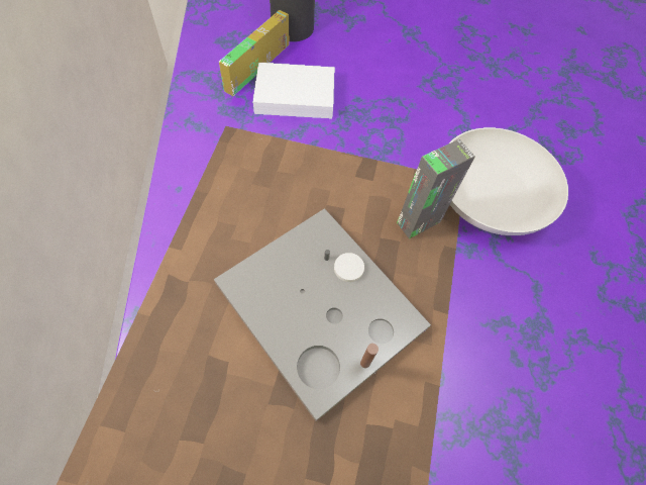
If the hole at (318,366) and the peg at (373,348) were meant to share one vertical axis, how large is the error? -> Approx. 5.3cm
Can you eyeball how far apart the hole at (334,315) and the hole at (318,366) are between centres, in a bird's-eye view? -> Approx. 6.3cm
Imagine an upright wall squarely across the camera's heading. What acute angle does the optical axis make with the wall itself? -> Approx. 29 deg
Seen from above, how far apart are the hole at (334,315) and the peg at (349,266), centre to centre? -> Approx. 6.5cm
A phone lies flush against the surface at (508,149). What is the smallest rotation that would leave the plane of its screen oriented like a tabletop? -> Approx. 47 deg
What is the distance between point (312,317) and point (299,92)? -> Approx. 35.4cm
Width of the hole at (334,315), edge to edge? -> Approx. 2.0cm
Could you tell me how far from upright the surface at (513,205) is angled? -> Approx. 90 deg
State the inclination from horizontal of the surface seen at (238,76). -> Approx. 90 deg
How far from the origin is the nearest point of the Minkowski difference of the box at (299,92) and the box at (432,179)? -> Approx. 20.4cm
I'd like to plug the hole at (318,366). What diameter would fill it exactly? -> Approx. 4.9cm
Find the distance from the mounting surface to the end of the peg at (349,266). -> Approx. 0.7cm
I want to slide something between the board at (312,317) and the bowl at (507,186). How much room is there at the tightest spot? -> Approx. 12.8cm
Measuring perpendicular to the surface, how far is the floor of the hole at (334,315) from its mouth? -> Approx. 0.6cm
